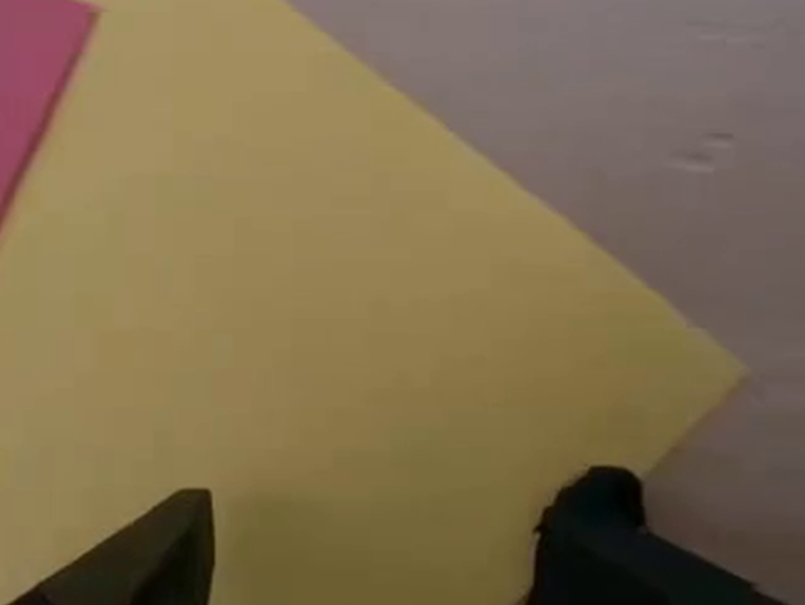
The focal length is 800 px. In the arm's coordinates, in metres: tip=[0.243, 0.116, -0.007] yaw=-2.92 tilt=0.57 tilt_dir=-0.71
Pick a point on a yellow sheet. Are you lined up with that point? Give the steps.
Yellow sheet: pixel (317, 329)
Spot straight below the gripper: (370, 517)
Offset right in the picture: about -0.007 m
Offset up in the picture: about 0.026 m
Picture right, in the arm's axes = (cos(yaw), sin(yaw)) = (cos(-2.92), sin(-2.92)) = (-0.976, -0.220)
Picture up, in the arm's axes = (-sin(yaw), cos(yaw)) = (0.220, -0.976)
Move = offset right * picture right + offset up * picture up = -0.007 * (-0.976, -0.220) + 0.026 * (0.220, -0.976) = (0.013, -0.024) m
Goal = tip + move = (0.243, 0.116) + (0.013, -0.024) = (0.256, 0.092) m
Length of the move = sqrt(0.013^2 + (-0.024)^2) = 0.027 m
Lined up (within 0.02 m)? 0.027 >= 0.02, so no
